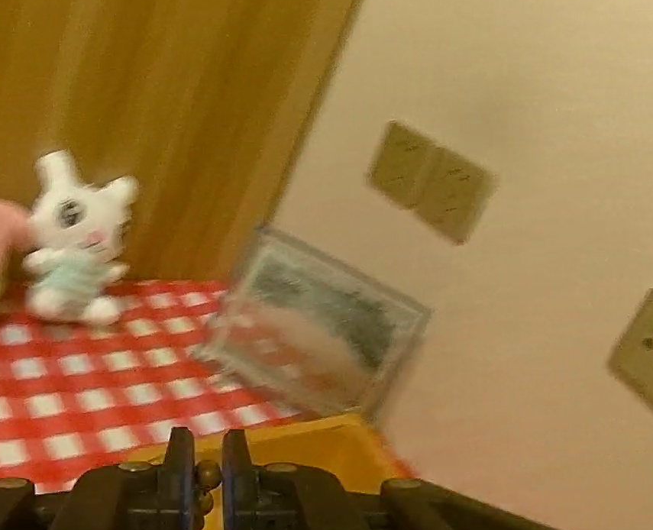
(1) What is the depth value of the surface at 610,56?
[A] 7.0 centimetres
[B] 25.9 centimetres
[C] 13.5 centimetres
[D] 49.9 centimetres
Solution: [D]
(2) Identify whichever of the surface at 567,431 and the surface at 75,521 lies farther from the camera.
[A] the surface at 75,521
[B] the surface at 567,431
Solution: [B]
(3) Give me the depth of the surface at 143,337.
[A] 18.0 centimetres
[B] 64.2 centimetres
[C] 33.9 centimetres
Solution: [B]
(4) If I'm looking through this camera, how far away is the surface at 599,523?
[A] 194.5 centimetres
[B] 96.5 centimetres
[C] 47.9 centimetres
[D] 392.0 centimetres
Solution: [C]
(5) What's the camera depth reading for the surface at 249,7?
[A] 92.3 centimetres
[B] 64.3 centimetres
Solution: [B]
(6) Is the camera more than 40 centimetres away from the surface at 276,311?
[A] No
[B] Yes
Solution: [B]
